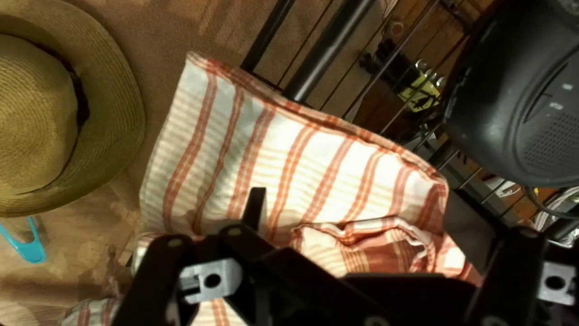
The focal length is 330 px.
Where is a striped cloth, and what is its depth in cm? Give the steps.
Pixel: (356, 193)
Edges: (150, 158), (438, 173)
Span in the image = √((438 − 150)² + (173 − 158)²) = 288 px
Physical span ≈ 20.1 cm
Distance = focal length × physical span / span in the image = 330 × 20.1 / 288 = 23.0 cm
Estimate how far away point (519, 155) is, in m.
0.184
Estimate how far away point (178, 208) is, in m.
0.229
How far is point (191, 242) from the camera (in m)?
0.108
